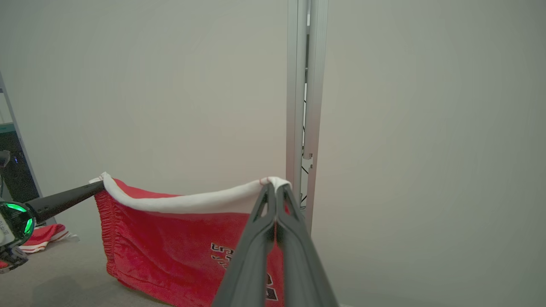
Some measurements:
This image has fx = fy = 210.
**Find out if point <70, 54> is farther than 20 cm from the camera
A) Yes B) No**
A) Yes

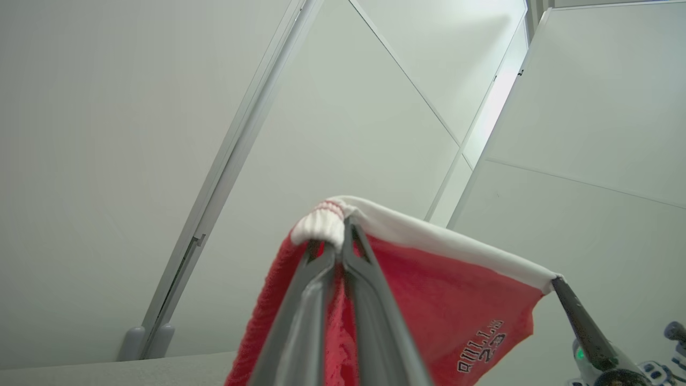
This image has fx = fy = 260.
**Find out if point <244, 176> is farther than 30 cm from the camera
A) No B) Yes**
B) Yes

